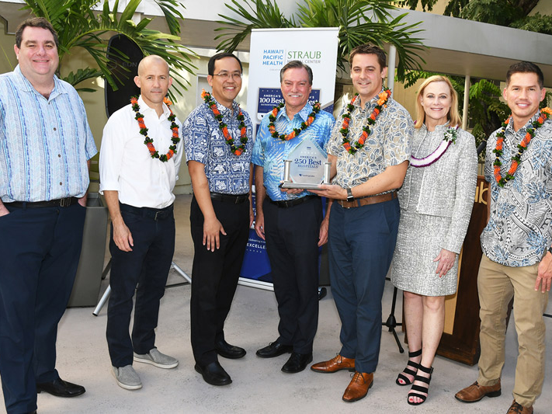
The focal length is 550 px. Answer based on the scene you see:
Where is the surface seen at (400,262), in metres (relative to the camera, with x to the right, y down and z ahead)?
(0.69, 0.31, 3.06)

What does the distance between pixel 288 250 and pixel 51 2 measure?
8.66ft

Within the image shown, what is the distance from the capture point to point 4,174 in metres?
2.46

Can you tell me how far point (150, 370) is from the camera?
10.8ft

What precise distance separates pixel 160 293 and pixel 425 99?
185 cm

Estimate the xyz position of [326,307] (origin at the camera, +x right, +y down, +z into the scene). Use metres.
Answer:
(0.42, 0.85, 4.63)

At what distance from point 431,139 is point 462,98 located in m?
9.77

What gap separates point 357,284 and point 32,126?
1.81 metres

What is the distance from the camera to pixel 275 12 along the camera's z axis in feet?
17.5

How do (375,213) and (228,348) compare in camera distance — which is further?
(228,348)

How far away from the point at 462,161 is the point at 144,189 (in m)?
1.67

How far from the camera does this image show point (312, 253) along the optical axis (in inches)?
127

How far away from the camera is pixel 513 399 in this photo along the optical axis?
3000 mm

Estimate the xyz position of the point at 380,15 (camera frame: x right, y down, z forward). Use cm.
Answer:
(106, -195, 563)

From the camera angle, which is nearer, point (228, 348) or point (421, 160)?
point (421, 160)

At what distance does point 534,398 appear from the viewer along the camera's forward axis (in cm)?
279

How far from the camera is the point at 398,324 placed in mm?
4072

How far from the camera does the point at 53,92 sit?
8.61ft

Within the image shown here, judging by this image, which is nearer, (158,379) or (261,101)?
(158,379)

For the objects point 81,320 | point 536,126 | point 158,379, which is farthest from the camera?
point 81,320

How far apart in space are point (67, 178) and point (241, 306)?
7.52ft

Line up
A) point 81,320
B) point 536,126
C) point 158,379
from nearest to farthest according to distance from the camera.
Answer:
point 536,126, point 158,379, point 81,320

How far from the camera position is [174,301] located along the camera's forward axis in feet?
15.2
